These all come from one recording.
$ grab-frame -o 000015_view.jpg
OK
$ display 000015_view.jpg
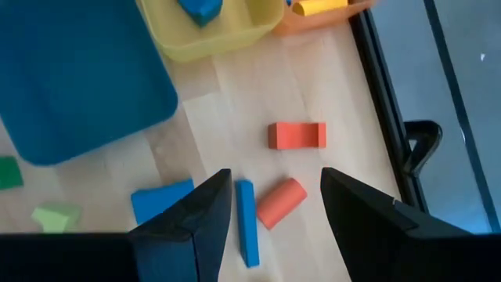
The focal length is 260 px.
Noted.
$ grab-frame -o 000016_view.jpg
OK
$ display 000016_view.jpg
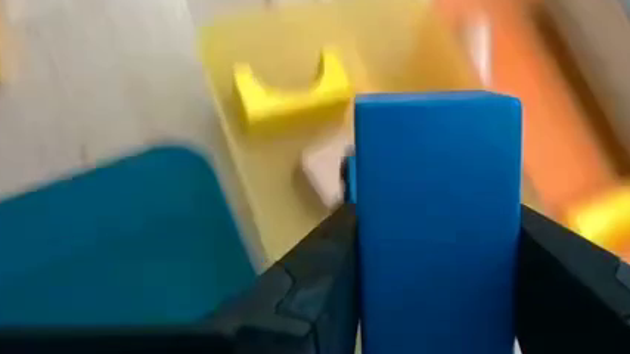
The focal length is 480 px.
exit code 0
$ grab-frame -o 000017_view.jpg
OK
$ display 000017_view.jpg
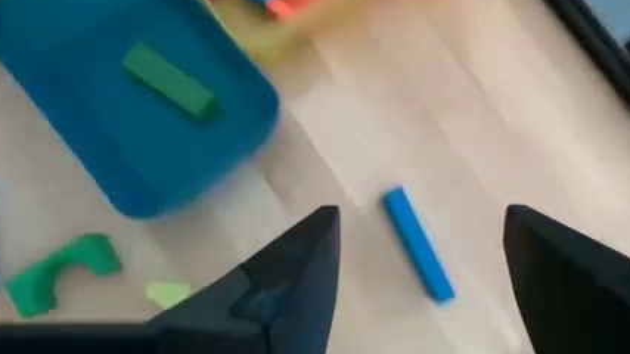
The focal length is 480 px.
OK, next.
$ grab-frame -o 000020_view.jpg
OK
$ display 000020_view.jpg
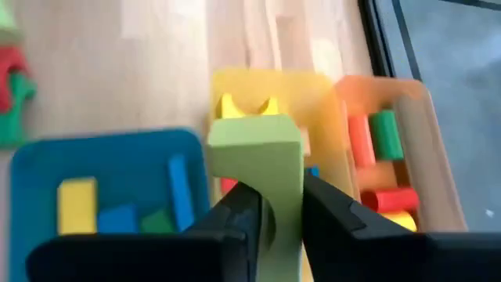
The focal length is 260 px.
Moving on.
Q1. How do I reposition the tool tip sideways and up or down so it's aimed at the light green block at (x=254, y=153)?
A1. Left: 0.9 cm, up: 2.5 cm.

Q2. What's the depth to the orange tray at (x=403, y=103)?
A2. 32.2 cm.

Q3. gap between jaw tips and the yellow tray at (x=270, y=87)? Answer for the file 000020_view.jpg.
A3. 17.7 cm.

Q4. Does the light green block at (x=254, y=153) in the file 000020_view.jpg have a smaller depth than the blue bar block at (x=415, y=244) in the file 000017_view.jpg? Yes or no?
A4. Yes.

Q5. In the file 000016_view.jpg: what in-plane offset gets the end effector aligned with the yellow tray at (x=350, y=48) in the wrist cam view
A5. Left: 2.9 cm, up: 1.1 cm.

